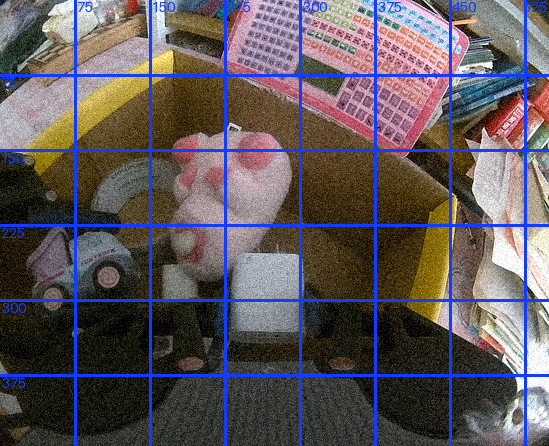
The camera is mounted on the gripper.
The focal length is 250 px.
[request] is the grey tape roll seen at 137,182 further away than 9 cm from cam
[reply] Yes.
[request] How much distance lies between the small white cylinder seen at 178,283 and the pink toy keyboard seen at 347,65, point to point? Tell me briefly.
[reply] Somewhere around 32.6 cm.
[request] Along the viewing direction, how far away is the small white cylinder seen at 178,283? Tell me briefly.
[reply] Depth: 17.3 cm.
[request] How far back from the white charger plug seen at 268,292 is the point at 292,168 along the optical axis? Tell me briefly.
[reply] Around 6.4 cm, I think.
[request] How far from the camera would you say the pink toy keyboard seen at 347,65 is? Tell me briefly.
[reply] 28.0 cm from the camera.
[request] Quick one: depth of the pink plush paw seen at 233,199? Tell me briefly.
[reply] Somewhere near 14.6 cm.
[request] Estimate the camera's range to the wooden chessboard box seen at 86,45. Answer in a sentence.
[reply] It's about 32.0 cm away.
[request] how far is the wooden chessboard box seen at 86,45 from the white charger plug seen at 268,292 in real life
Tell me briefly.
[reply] Just about 57.6 cm.
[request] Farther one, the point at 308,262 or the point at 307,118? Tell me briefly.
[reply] The point at 308,262, by depth.
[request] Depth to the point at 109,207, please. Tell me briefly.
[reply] Depth: 19.6 cm.
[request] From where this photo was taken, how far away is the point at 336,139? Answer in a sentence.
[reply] It's about 15.5 cm away.
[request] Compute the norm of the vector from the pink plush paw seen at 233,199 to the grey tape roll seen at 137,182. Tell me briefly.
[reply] Somewhere around 12.5 cm.
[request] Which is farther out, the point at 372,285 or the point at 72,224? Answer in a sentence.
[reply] The point at 372,285 is deeper.
